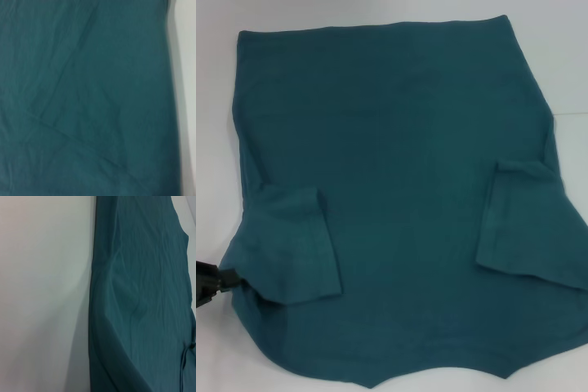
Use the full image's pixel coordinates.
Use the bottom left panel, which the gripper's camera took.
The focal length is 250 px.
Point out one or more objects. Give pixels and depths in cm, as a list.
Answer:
- blue shirt (142, 301): 31.8 cm

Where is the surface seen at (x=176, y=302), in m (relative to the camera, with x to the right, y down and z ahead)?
(0.172, 0.019, 0.549)

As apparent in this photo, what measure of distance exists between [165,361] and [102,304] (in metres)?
0.230

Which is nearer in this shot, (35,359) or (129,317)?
(35,359)

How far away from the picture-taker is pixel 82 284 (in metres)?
0.241

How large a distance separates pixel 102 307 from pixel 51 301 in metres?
0.056

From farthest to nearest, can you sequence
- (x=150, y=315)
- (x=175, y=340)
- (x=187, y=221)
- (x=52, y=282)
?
(x=187, y=221) → (x=175, y=340) → (x=150, y=315) → (x=52, y=282)

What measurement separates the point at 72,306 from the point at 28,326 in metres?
0.055

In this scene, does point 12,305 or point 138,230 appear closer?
point 12,305

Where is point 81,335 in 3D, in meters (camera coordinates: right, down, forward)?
(-0.015, 0.038, 0.224)

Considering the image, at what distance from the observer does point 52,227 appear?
0.216 meters

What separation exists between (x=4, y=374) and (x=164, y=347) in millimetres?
322

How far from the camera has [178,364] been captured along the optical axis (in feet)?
1.561

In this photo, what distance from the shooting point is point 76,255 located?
0.241m

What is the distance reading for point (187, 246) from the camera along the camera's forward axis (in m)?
0.777

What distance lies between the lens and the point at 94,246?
274 mm

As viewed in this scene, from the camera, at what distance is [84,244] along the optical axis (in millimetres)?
259

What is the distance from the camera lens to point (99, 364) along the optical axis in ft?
0.749
